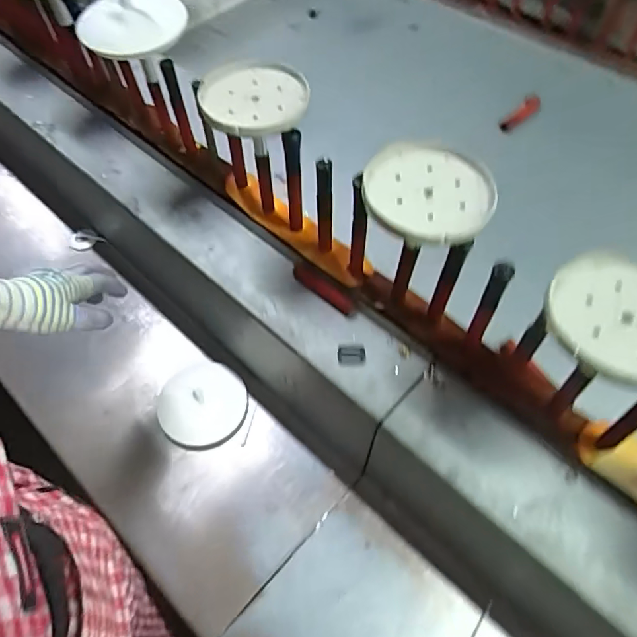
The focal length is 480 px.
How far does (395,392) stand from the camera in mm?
515

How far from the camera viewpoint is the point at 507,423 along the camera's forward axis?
487mm

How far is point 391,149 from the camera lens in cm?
43.4

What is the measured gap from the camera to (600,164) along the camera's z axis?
700mm

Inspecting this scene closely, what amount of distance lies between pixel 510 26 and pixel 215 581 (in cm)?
100.9

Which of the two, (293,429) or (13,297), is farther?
(293,429)

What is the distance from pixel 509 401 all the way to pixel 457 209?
21.2 cm

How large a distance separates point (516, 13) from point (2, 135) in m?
1.02

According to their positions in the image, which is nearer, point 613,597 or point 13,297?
point 613,597

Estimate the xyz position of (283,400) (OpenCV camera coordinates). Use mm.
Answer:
(-50, 117, 687)

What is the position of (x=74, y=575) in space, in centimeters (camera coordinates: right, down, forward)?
(-19.4, 20.5, 38.2)

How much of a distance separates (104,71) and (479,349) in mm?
755

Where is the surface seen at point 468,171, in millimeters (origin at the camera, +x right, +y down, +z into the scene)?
(130, -128, 417)

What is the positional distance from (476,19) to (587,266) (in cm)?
70.8

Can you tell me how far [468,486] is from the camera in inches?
18.31

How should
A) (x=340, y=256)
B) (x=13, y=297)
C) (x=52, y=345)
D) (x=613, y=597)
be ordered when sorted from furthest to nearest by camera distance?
1. (x=52, y=345)
2. (x=340, y=256)
3. (x=13, y=297)
4. (x=613, y=597)

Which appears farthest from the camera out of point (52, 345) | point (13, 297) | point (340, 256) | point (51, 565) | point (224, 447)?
point (52, 345)

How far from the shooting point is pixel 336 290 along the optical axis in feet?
1.90

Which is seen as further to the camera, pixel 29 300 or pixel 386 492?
pixel 386 492

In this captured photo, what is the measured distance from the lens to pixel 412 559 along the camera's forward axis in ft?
1.94

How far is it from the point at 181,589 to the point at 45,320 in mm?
355

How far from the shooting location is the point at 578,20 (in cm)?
81.5

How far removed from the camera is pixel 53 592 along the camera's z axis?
0.36 meters
